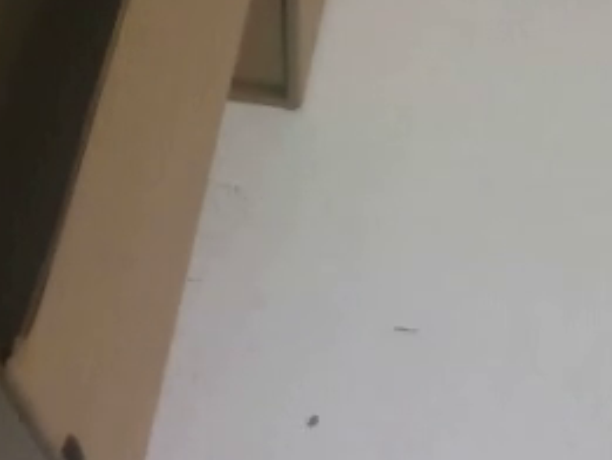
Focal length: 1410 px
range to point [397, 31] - 22 inches.
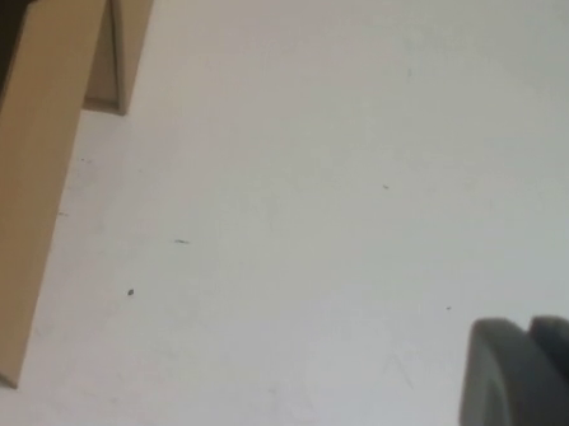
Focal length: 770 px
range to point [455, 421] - 17 inches.
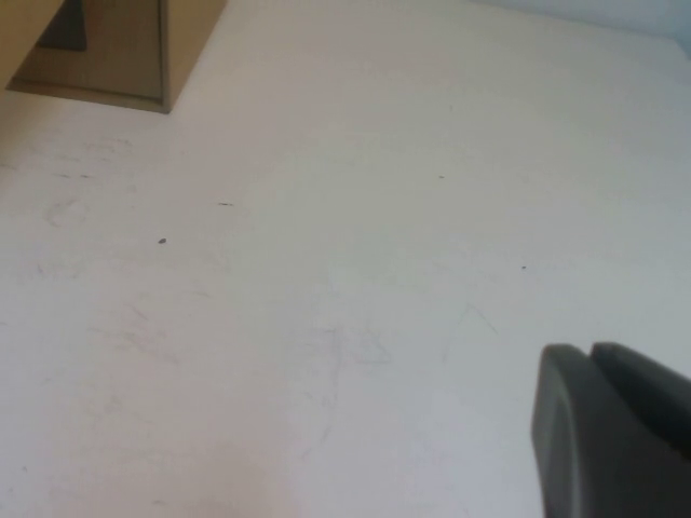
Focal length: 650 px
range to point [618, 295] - 14 inches.
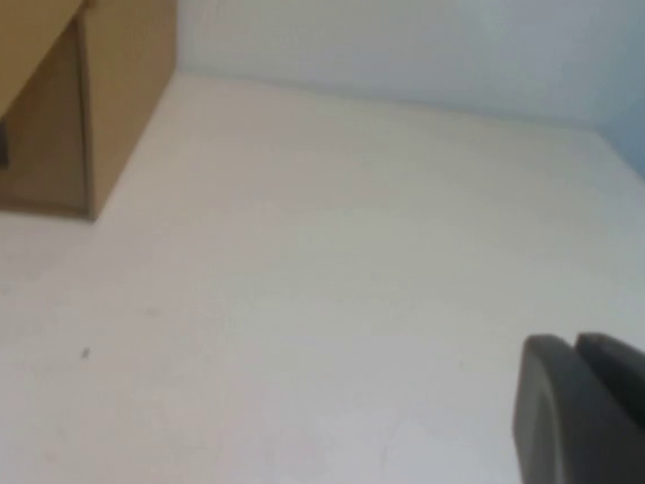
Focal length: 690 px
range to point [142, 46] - 21 inches.
